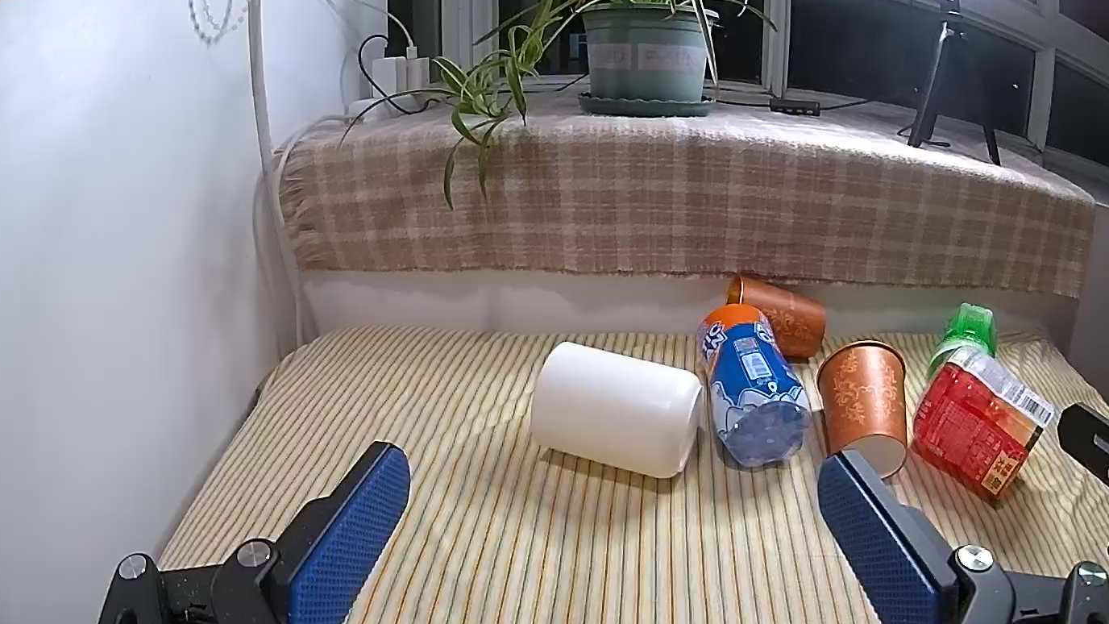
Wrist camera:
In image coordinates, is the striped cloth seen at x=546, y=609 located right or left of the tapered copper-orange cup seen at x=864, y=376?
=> left
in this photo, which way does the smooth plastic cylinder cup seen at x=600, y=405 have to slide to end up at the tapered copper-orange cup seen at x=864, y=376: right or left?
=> right
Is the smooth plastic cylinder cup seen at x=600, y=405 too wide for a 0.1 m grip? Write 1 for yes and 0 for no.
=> 0
